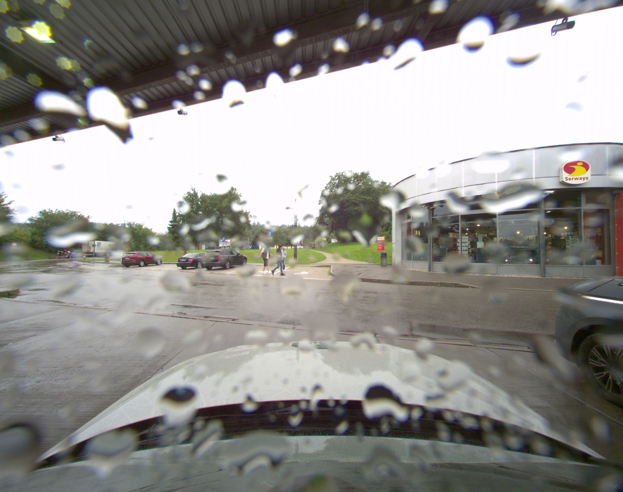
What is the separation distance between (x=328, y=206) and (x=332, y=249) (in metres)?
8.53

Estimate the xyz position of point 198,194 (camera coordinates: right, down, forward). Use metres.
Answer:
(-24.13, -10.75, 54.06)

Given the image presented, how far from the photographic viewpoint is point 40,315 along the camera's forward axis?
5.87 meters

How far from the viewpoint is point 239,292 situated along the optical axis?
8.95 meters

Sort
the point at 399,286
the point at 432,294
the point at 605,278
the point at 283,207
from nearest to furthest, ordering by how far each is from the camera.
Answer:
the point at 605,278, the point at 432,294, the point at 399,286, the point at 283,207

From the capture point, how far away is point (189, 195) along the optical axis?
5268 cm

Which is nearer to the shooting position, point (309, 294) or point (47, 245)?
point (309, 294)

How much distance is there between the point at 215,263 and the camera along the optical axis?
1973cm

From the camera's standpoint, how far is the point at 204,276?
1496cm

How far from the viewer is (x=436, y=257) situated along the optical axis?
14.1 m

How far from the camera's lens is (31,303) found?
728cm

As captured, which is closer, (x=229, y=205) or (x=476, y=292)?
(x=476, y=292)

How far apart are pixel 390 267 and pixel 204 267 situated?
1639cm

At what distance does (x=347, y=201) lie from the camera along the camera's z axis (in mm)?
45868

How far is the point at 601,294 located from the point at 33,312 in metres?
10.4

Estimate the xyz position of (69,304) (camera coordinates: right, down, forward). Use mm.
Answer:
(-6734, 1611, 7027)

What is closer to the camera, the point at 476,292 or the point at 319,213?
the point at 476,292

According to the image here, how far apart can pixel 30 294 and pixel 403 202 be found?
17587 mm

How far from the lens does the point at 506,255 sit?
12.0 meters

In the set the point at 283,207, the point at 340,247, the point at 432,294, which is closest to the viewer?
the point at 432,294

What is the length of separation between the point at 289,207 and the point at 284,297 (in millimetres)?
15265

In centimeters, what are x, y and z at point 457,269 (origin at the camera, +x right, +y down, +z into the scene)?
(726, 117, 1278)

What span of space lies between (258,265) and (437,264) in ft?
48.9
